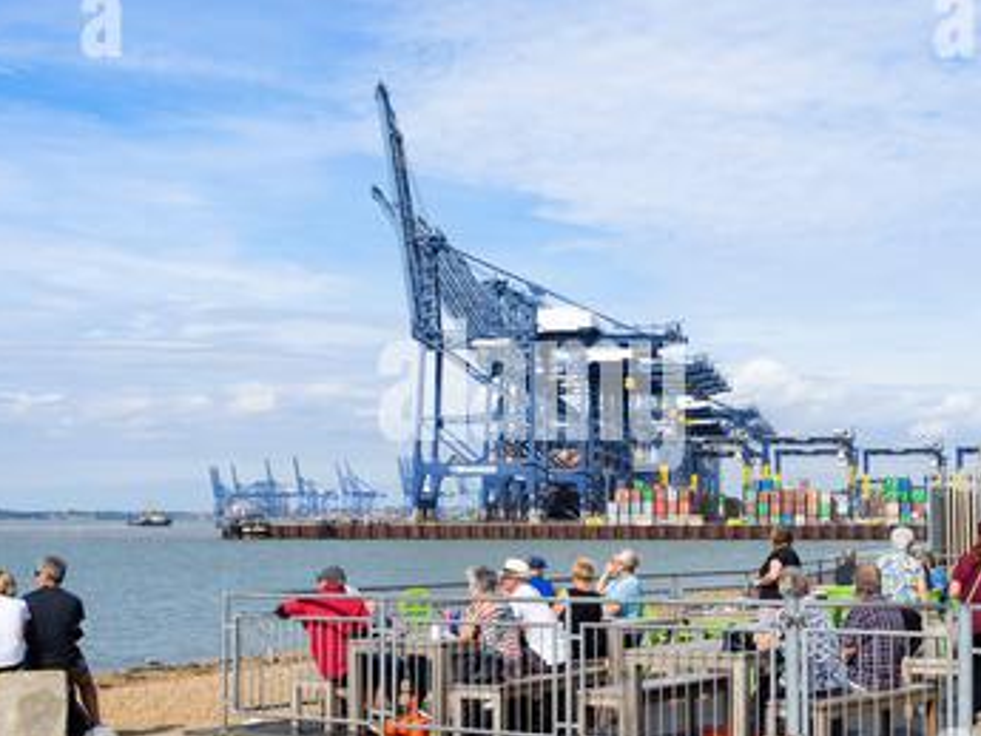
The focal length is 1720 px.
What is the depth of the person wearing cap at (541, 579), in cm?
1378.1
